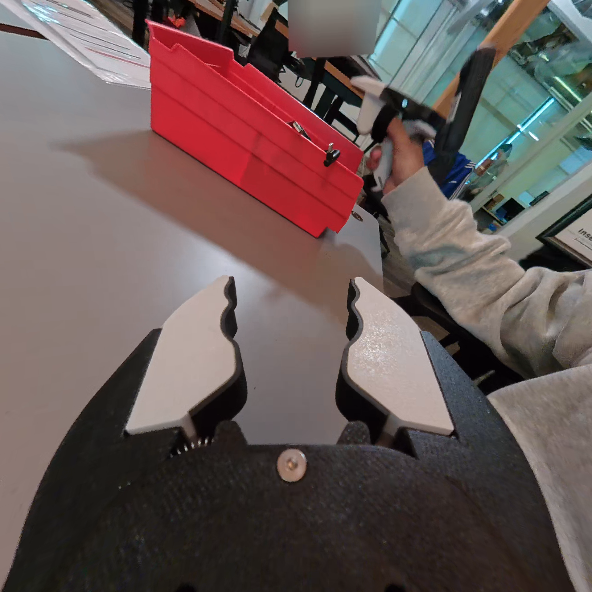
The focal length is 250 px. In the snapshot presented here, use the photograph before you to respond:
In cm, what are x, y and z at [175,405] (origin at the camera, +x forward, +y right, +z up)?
(6.5, -3.2, -2.9)

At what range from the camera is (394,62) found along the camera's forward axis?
496.9 centimetres

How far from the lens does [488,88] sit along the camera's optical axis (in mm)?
4319

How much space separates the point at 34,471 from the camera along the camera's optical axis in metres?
0.105

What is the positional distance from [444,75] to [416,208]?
5956 mm

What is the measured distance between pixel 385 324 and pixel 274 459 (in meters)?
0.060

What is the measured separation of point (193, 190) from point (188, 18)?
10.336 ft

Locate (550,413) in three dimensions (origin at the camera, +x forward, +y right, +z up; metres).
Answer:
(0.229, 0.235, -0.109)

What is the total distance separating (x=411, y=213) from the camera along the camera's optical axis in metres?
0.383

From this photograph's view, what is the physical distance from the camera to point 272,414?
0.172 metres

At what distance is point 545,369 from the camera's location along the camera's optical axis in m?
0.328

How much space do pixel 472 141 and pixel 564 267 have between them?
5693 mm

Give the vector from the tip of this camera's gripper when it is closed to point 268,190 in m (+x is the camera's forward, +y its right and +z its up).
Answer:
(0.196, -0.037, 0.135)

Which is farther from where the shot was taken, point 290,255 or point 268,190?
point 268,190

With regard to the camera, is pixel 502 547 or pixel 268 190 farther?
pixel 268 190

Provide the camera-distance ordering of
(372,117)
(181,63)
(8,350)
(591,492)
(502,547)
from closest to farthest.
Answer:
(502,547) < (8,350) < (591,492) < (181,63) < (372,117)

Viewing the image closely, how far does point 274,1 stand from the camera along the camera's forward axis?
9.821 ft

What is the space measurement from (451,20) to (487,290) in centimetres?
666.8

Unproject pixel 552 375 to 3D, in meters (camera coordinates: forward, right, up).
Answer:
(0.250, 0.258, -0.080)

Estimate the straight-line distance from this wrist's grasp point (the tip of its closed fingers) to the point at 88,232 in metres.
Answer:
0.165

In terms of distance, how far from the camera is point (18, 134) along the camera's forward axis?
0.694 ft

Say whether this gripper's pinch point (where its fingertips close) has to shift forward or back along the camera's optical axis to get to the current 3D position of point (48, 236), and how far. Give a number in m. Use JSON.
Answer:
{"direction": "forward", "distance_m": 0.026}

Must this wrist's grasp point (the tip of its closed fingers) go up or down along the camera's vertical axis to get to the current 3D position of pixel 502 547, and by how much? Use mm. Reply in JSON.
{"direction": "down", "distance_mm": 50}

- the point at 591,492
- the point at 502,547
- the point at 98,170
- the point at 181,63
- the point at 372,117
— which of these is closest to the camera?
the point at 502,547

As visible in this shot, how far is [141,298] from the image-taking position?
0.177m

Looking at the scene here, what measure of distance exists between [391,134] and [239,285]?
324 millimetres

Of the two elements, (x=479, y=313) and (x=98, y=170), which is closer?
(x=98, y=170)
